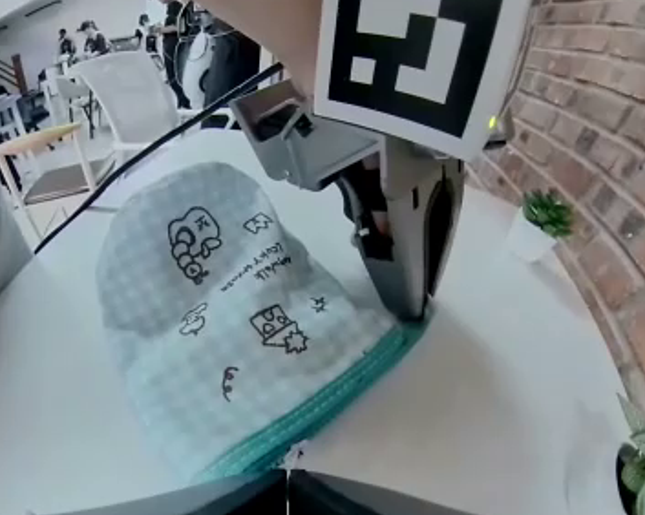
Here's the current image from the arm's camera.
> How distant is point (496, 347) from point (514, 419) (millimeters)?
61 mm
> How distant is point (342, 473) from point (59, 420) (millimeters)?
158 mm
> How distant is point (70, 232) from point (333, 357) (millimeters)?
275 mm
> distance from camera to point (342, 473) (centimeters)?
10.6 cm
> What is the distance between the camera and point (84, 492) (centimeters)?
6.9 cm
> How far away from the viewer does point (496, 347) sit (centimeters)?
20.0 cm
